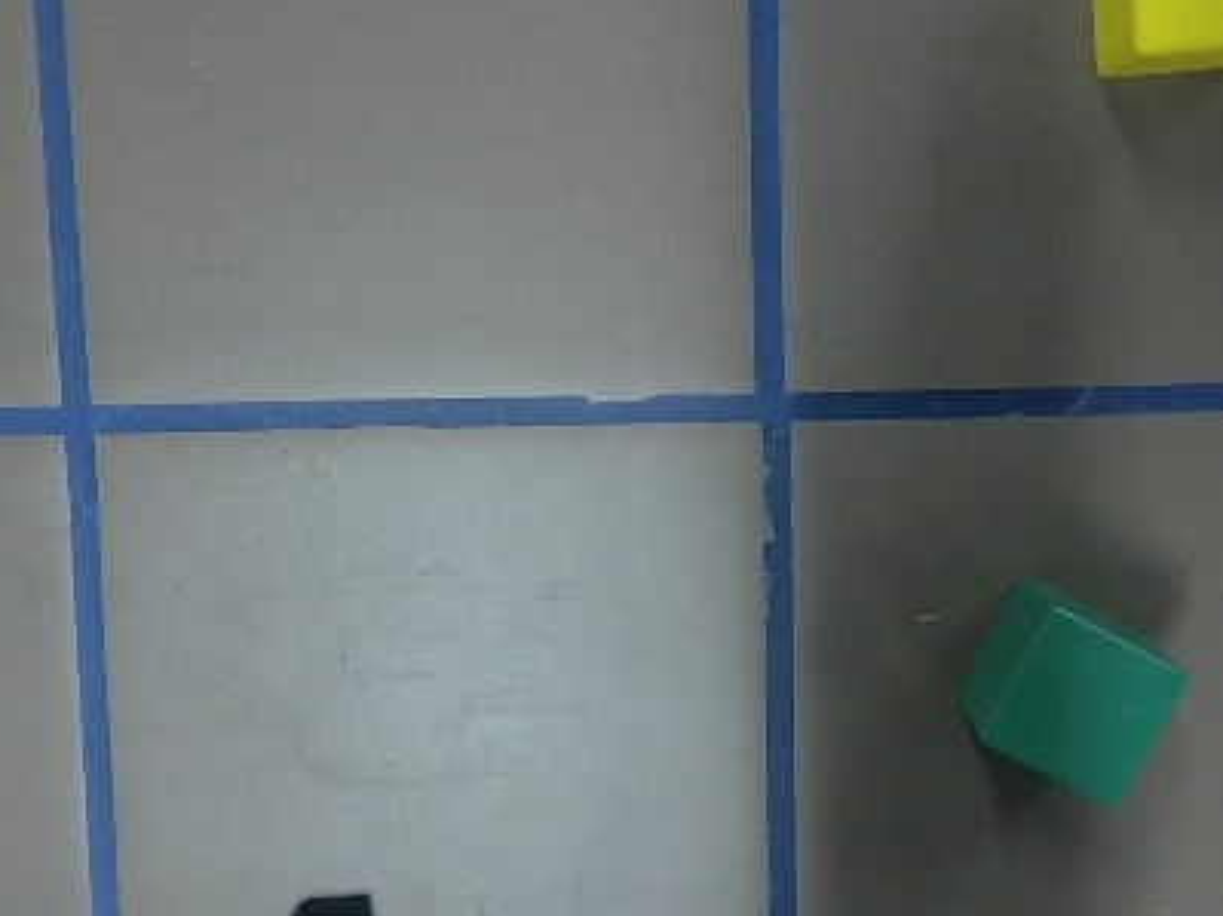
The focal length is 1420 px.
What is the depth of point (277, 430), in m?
0.48
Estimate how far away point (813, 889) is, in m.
0.49
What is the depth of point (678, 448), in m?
0.48
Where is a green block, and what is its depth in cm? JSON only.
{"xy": [1065, 693], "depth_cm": 43.3}
